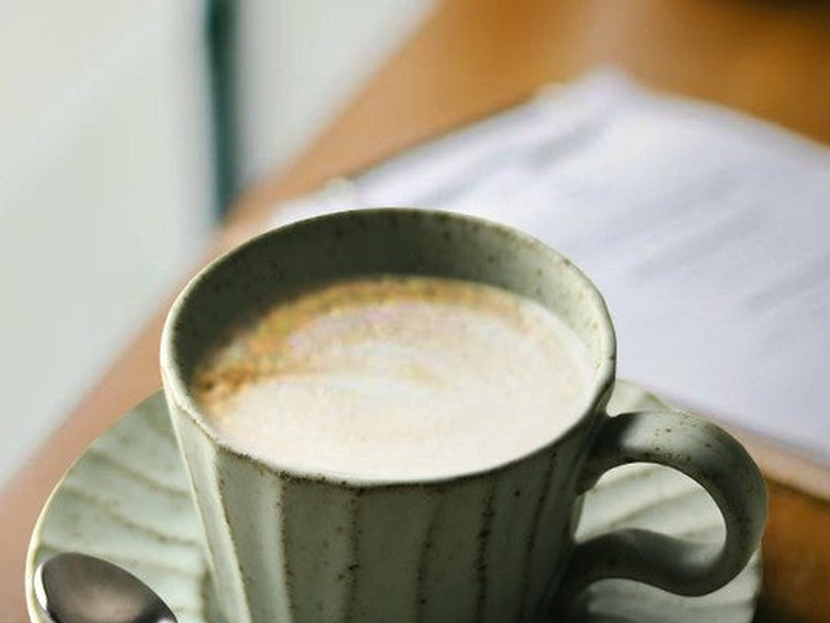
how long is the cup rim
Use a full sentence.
The estimate for the length of the cup rim is 84 mm.
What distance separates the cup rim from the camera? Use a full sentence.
In camera coordinates, the cup rim has a depth of 356 mm.
